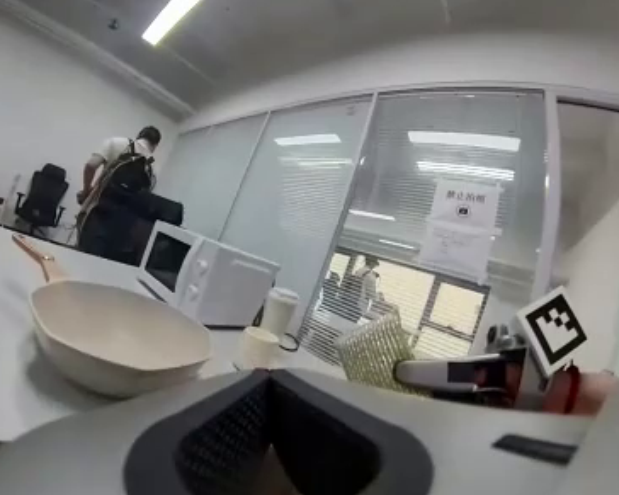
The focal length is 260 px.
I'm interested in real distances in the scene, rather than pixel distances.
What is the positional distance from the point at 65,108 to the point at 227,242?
3.20 metres

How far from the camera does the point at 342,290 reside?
1490mm

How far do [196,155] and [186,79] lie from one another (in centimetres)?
164.0

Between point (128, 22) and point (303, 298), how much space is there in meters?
4.19

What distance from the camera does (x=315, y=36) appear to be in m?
2.43

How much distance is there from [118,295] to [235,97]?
3322 mm

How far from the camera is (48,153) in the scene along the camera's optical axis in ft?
7.27

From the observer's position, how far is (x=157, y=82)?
3042mm

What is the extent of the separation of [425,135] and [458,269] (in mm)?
833

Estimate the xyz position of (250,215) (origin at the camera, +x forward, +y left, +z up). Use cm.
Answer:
(209.3, 48.6, 27.4)

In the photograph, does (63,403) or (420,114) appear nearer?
(63,403)

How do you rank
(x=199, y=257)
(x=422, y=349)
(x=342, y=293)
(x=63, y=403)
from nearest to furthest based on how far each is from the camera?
(x=63, y=403) < (x=199, y=257) < (x=422, y=349) < (x=342, y=293)

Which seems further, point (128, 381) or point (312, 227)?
point (312, 227)

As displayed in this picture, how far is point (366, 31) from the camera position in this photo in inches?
80.80

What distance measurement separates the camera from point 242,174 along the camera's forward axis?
92.42 inches

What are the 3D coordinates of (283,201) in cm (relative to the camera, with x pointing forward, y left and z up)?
(194.4, 19.7, 35.5)

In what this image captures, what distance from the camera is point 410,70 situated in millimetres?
1684

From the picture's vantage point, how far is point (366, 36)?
202.9 centimetres

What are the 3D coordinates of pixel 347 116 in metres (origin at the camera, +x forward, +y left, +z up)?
(1.862, -0.316, 0.998)

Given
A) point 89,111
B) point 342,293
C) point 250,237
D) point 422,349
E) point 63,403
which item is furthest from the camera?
point 89,111

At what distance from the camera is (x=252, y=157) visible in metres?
2.33

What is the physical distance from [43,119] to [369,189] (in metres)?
4.09

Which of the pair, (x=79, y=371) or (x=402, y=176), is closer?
(x=79, y=371)
